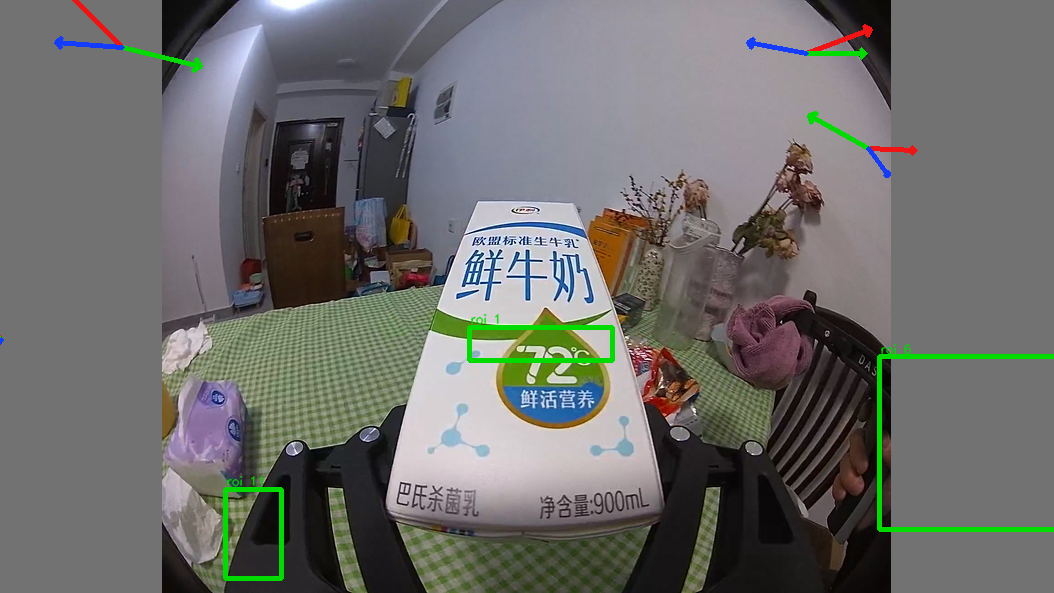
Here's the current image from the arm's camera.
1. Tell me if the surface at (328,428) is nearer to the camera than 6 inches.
No
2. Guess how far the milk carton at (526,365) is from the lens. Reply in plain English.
Estimated at 3.4 inches.
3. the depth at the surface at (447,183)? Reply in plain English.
Its depth is about 73.7 inches.
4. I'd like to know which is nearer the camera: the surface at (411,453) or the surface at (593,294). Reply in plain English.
The surface at (411,453) is closer.
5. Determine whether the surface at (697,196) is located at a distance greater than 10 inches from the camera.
Yes
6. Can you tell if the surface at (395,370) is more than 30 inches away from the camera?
No
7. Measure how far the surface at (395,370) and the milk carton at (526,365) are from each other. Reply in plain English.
The distance is about 13.9 inches.
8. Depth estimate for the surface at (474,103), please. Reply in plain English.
I'd say 58.0 inches.
